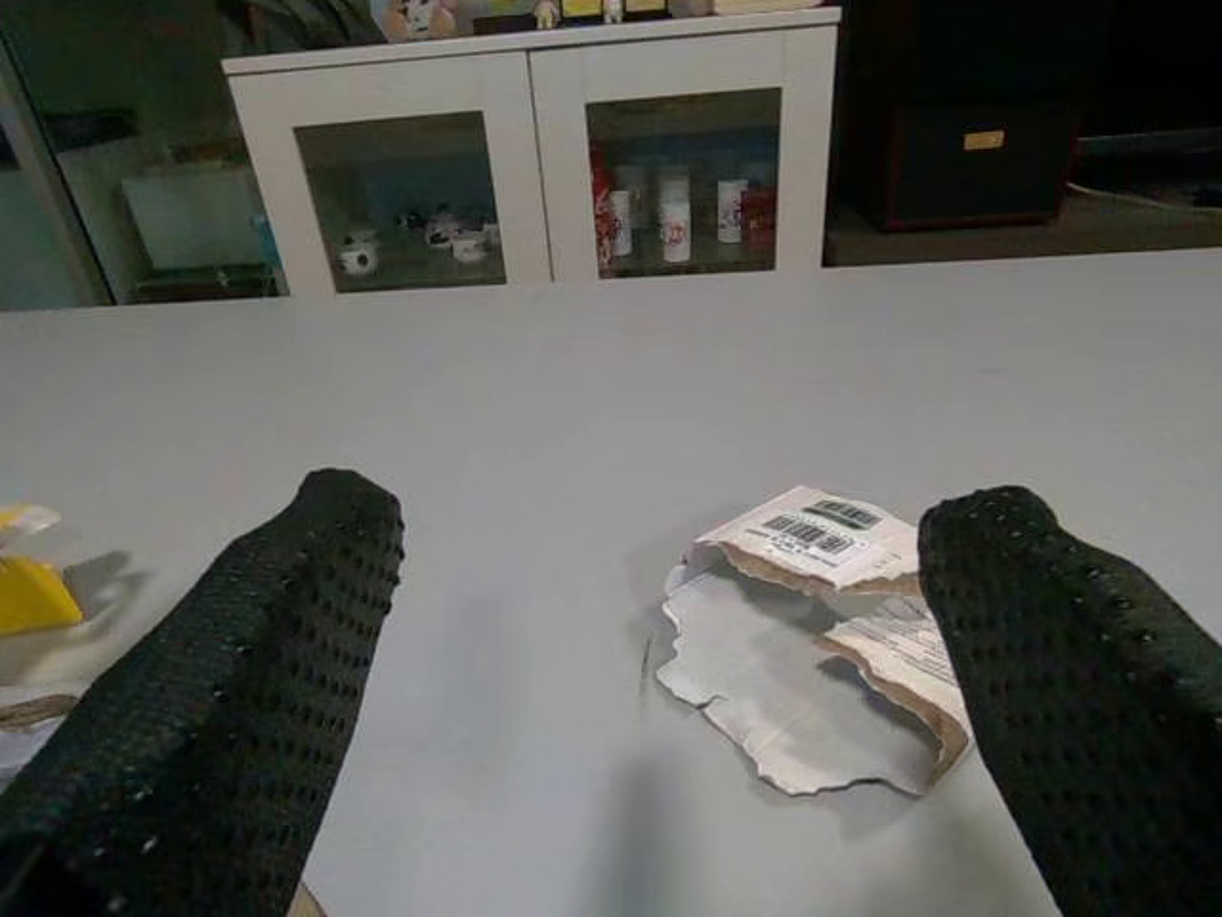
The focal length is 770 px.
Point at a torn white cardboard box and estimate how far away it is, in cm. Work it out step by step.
Location: (799, 587)
Edges: (760, 508), (837, 786)
Apparent size = sqrt((837 - 760)^2 + (786 - 508)^2) = 288 px
Physical size ≈ 9.5 cm
Depth = focal length * physical size / apparent size = 770 * 9.5 / 288 = 25.4 cm
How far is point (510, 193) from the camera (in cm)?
97.8
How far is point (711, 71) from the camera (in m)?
0.91
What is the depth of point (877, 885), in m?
0.19
